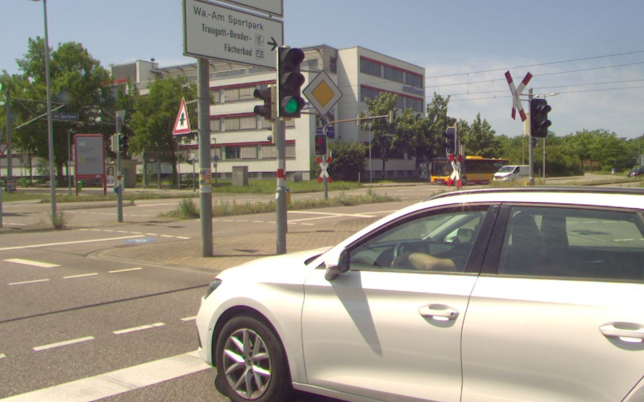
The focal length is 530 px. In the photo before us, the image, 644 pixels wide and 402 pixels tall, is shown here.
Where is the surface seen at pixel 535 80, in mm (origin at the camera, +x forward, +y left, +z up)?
(15015, -6330, 3458)

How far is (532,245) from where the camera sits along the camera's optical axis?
2756 millimetres

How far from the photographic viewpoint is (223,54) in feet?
35.1

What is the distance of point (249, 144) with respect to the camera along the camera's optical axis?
61.3m

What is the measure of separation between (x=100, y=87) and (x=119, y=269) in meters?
62.0

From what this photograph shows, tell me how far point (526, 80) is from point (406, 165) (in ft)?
187

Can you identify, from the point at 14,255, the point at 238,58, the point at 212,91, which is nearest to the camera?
the point at 238,58

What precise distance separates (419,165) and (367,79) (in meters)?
11.6

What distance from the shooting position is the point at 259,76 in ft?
196

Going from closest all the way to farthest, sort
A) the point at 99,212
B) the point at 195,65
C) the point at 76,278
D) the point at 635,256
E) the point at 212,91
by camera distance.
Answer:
the point at 635,256 < the point at 76,278 < the point at 99,212 < the point at 212,91 < the point at 195,65

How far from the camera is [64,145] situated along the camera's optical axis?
59.9m

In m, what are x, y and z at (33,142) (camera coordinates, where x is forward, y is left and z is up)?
(62.82, 31.06, 6.20)

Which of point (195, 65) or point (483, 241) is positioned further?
point (195, 65)

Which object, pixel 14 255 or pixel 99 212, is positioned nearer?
pixel 14 255

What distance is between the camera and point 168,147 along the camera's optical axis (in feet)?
172

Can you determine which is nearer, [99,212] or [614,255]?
[614,255]

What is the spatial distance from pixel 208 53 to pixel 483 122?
65.4 m

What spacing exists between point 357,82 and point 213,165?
19.1m

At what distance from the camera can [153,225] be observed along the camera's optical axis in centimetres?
1796

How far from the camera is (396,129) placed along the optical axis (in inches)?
2205

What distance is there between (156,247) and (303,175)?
147ft

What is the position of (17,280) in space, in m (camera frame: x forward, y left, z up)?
(8.82, 4.52, -1.14)

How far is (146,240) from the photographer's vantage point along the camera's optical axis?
1408 cm
